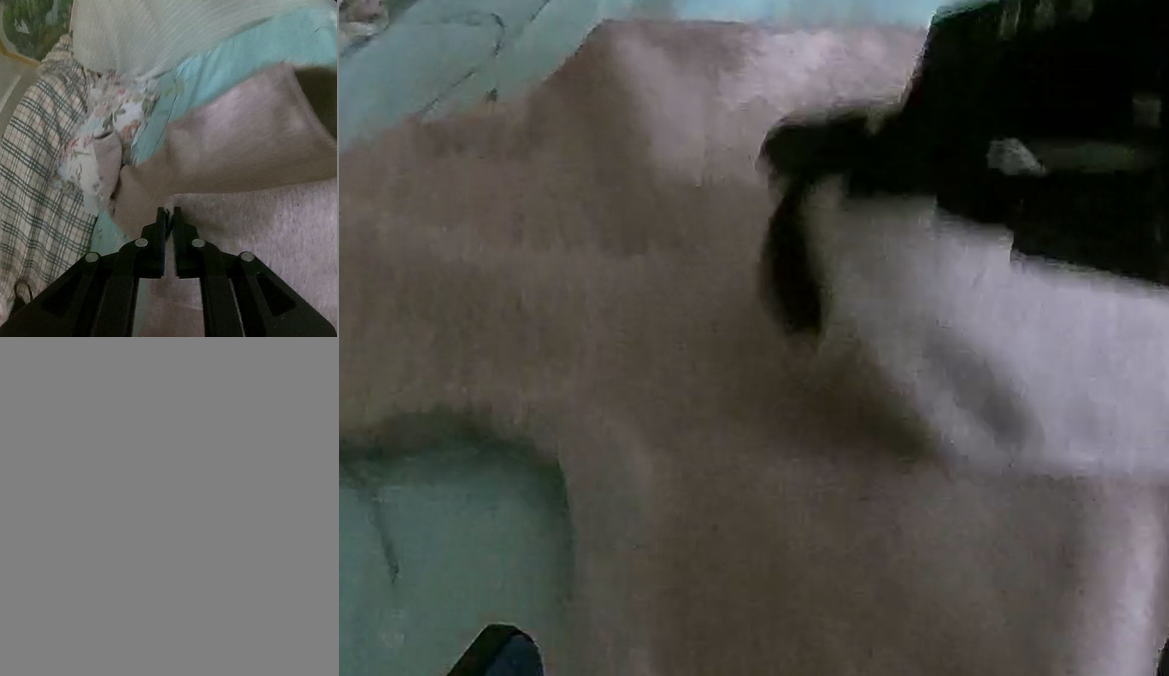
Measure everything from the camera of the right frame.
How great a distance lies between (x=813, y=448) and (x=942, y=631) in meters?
0.059

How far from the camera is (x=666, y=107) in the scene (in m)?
0.279

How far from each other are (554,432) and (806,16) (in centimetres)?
25.7

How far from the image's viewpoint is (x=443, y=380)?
20.2 centimetres

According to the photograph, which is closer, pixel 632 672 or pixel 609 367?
pixel 632 672

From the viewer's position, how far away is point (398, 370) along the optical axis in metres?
0.205

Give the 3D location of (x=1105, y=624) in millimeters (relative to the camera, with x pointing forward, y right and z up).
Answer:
(158, 85, -70)

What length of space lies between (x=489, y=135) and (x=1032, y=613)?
10.21 inches

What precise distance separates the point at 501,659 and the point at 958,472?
13.2cm

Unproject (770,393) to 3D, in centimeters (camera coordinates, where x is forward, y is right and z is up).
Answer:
(20.5, 0.4, -1.5)

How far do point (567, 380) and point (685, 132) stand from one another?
0.122m

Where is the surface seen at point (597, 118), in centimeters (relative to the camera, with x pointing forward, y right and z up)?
(27.1, -6.1, 8.3)

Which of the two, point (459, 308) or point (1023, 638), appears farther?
point (459, 308)

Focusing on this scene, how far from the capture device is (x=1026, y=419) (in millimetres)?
197

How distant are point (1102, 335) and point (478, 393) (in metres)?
0.187

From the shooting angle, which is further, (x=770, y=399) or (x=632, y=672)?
(x=770, y=399)

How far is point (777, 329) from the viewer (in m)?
0.221

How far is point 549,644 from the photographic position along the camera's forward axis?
0.154 m

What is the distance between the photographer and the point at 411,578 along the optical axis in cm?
16.2

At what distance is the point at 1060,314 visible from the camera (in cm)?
21.5

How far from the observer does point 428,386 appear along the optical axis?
20.1cm
